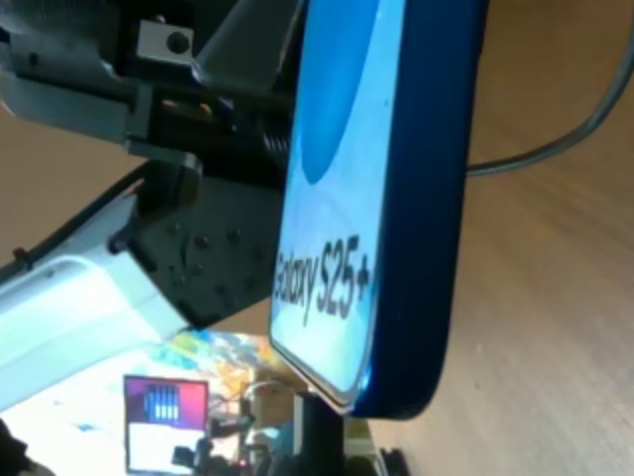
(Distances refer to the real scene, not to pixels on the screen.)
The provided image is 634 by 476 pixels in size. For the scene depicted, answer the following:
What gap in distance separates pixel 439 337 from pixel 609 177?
0.31m

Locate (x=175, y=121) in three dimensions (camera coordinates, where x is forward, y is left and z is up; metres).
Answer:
(0.269, 0.058, 0.048)

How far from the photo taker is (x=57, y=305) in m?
0.28

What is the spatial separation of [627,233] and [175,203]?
22.3cm

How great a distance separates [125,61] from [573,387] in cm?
29.9

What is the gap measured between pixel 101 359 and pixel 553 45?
0.33 metres

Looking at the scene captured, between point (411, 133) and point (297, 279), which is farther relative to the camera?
point (297, 279)

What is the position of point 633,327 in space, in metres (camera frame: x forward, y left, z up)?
(0.314, -0.155, -0.044)

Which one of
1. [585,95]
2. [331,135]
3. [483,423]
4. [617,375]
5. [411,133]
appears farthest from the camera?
[483,423]

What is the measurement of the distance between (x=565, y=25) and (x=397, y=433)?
1.463 ft

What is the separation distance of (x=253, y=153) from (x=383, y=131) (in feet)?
0.67

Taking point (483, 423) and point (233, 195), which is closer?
point (233, 195)

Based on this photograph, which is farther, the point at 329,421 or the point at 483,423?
the point at 483,423

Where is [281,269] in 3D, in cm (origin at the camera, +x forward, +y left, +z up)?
(13.0, 0.7, -0.6)

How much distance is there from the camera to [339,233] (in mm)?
86

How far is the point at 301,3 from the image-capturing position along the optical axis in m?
0.13

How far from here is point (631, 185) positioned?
32.4cm

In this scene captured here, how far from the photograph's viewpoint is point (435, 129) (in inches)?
2.72

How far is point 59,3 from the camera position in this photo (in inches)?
8.93

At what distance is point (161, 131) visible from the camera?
268mm

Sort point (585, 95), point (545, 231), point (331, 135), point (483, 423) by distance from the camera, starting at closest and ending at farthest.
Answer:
point (331, 135) → point (585, 95) → point (545, 231) → point (483, 423)

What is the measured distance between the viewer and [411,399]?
69 millimetres

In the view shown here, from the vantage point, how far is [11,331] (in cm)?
29.1
